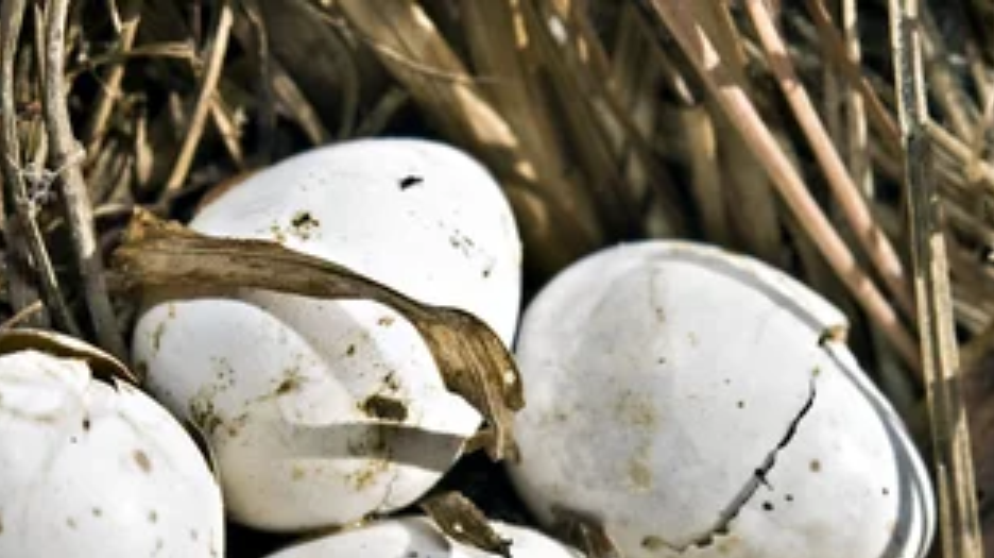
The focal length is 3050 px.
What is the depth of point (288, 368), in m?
0.320
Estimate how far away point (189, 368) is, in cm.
32.3
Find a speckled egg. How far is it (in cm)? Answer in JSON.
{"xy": [46, 546], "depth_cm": 29.4}
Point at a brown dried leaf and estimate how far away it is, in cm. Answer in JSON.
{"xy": [316, 279], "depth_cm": 31.9}
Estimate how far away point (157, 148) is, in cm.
36.1
